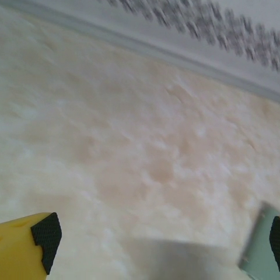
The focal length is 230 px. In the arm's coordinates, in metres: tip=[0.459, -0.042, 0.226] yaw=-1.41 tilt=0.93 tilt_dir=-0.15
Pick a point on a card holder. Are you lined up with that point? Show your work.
Card holder: pixel (257, 245)
Going straight down, the gripper lands at: (97, 236)
Gap right in the picture ≈ 0.236 m
Gap up in the picture ≈ -0.009 m
Picture right, in the arm's axes = (cos(yaw), sin(yaw)) = (cos(-1.41), sin(-1.41)) = (0.160, -0.987)
Picture up, in the arm's axes = (-sin(yaw), cos(yaw)) = (0.987, 0.160)
Move = gap right * picture right + gap up * picture up = 0.236 * (0.160, -0.987) + (-0.009) * (0.987, 0.160) = (0.029, -0.234) m
Goal = tip + move = (0.459, -0.042) + (0.029, -0.234) = (0.488, -0.276) m
Length of the move = sqrt(0.029^2 + (-0.234)^2) = 0.236 m
Lined up (within 0.02 m)? 0.236 >= 0.02, so no
